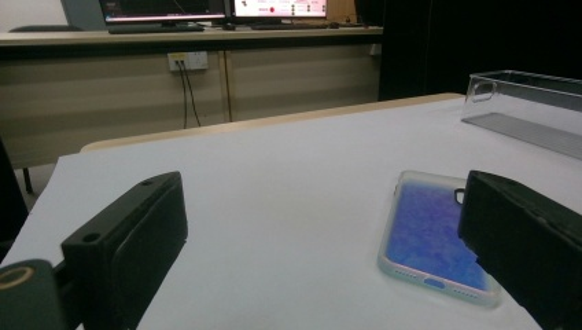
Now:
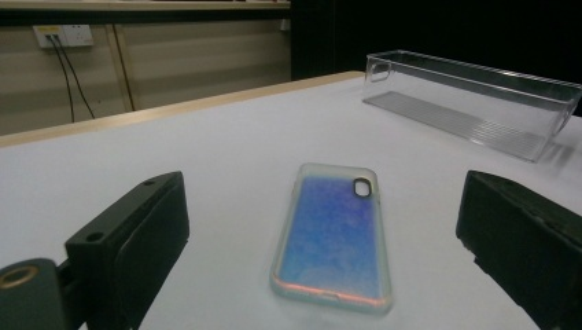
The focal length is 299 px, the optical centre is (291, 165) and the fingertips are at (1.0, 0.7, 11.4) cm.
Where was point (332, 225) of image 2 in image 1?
[434, 226]
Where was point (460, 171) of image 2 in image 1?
[573, 190]
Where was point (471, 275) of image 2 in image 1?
out of view
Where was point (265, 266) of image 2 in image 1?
[372, 250]
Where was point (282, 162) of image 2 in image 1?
[377, 170]
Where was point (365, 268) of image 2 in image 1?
[470, 266]
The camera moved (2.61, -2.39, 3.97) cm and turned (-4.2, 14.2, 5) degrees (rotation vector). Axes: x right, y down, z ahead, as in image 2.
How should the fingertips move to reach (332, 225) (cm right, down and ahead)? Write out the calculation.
Match in image 1: (434, 226)
Lens distortion: small
With the camera's turn undone = (434, 226) rotated by (4.2, -14.2, -5) degrees = (353, 191)
Parallax in y = 191 - 225 = -34 px
Pixels from centre = 191 - 165 = 26 px
Depth = (focal length * move down - pixels from centre * move ahead) / parallax = (299 * (-2.39) - 26 * 3.97) / (-34) = (-714.61 - 103.22) / (-34) = -817.83 / (-34) = 24.1 cm
Right of the camera = (x - centre x) * depth / focal length = (332 - 291) * 24.1 / 299 = 3.3 cm
Down from the camera = (y - centre y) * depth / focal length = (225 - 165) * 24.1 / 299 = 4.8 cm
Offset = (right, down, depth) - fingertips = (3.3, 4.8, 24.1) - (1.0, 0.7, 11.4) = (2.3, 4.1, 12.7) cm
If I closed now, would that point be between the fingertips? no
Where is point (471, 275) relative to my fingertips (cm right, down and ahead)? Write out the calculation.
Match in image 1: out of view, so can't triangulate
Estimated depth: about 20.1 cm
Right of the camera = (x - centre x) * depth / focal length = (471 - 291) * 20.1 / 299 = 12.1 cm
Down from the camera = (y - centre y) * depth / focal length = (275 - 165) * 20.1 / 299 = 7.4 cm
Offset = (right, down, depth) - fingertips = (12.1, 7.4, 20.1) - (1.0, 0.7, 11.4) = (11.1, 6.7, 8.7) cm
If I closed now, would that point be between the fingertips? no
